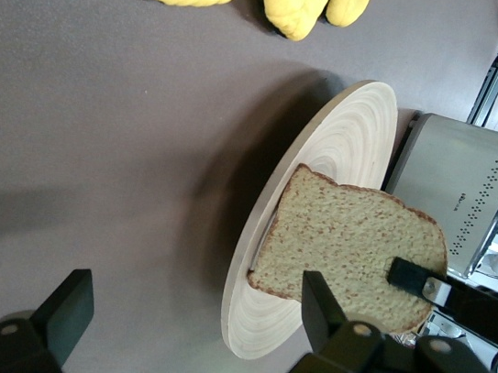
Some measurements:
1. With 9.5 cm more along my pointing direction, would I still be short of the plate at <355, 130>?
yes
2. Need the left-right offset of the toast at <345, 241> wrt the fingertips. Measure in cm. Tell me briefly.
Just about 10.8 cm to the right.
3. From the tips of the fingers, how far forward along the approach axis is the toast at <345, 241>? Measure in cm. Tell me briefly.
Approximately 11.2 cm.
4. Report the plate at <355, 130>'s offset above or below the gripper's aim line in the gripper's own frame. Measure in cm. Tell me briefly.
The gripper should go 7.1 cm up.
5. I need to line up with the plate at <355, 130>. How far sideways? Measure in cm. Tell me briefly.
Roughly 15.1 cm to the right for the plate at <355, 130>.
